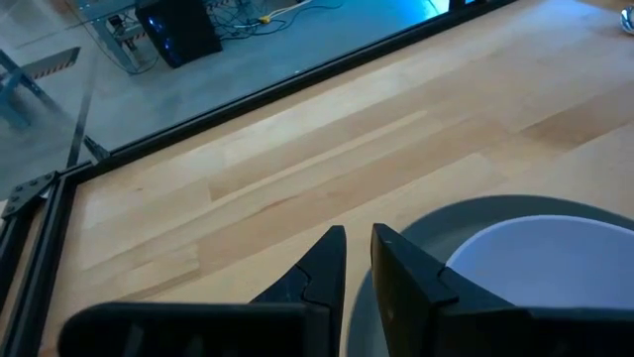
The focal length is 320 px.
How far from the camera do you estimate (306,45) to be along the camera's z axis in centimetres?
238.7

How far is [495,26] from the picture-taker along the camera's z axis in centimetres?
49.9

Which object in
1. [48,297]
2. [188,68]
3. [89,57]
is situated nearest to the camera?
[48,297]

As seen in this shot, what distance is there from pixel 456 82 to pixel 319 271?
43.5 centimetres

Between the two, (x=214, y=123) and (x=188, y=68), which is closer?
(x=214, y=123)

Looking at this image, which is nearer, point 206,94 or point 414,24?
point 414,24

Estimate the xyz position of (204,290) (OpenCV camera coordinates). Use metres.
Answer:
(-0.115, 0.107, 0.317)

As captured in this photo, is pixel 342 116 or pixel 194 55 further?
pixel 194 55

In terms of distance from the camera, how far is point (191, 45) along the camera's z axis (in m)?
2.648

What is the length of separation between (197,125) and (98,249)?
209 mm

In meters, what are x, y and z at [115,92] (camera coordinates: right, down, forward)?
(-1.674, -0.728, 2.600)

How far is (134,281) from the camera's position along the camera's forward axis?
0.342m

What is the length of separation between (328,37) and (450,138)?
2.270 metres

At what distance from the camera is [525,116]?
1.214 feet

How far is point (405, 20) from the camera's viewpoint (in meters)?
2.309

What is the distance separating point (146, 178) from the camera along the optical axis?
0.444 m

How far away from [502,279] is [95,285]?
40.0cm

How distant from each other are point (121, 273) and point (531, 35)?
24.69 inches

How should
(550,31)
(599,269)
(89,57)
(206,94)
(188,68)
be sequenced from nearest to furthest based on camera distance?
(599,269)
(550,31)
(206,94)
(188,68)
(89,57)

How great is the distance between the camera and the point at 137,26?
9.035ft

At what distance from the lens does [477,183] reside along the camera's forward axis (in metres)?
0.327

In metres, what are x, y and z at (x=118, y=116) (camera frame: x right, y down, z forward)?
(-1.478, -0.478, 2.330)

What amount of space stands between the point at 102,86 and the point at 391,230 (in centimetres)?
333.4
